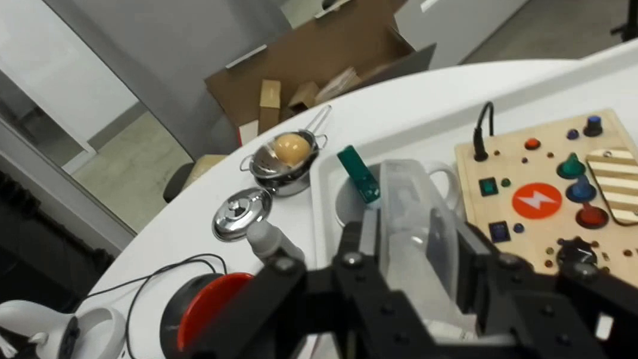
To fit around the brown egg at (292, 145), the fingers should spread 47 mm.
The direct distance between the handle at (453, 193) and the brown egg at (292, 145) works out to 244 mm.
